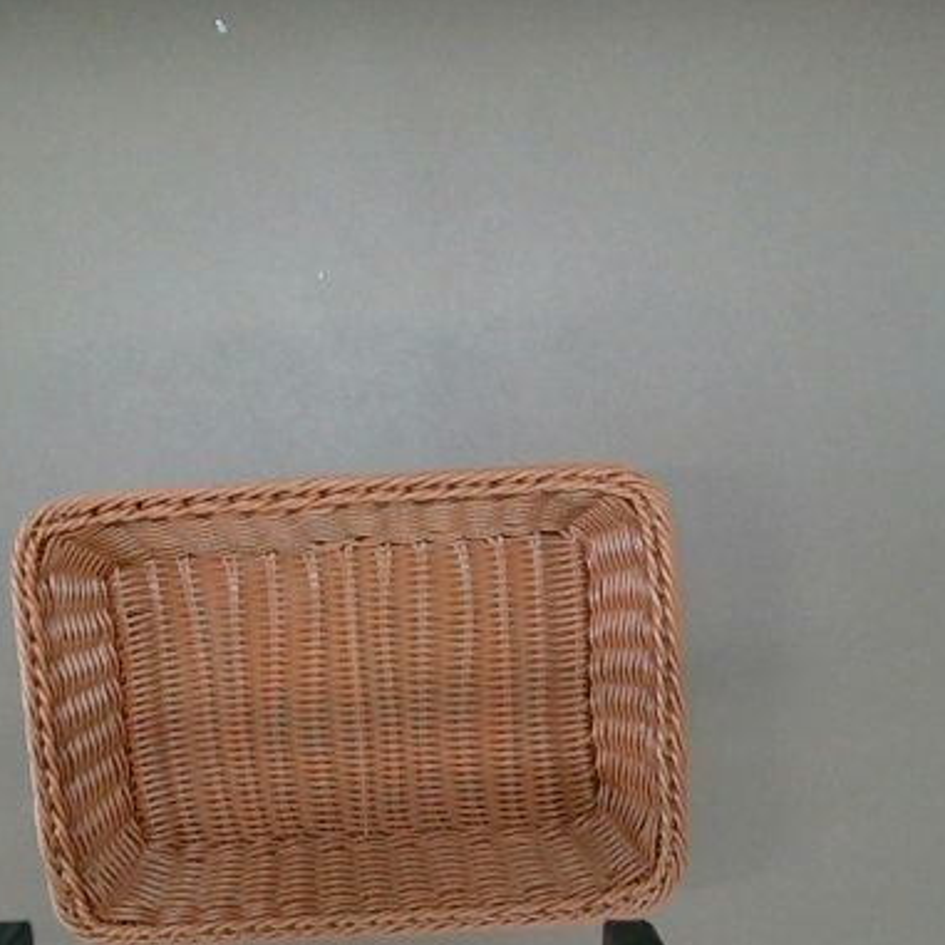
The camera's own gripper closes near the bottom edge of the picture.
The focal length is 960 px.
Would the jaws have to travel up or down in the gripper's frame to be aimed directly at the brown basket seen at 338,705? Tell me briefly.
It's down.

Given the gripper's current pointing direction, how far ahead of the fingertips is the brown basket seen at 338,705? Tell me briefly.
Something like 391 millimetres.

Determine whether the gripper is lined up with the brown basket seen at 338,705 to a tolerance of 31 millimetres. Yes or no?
no

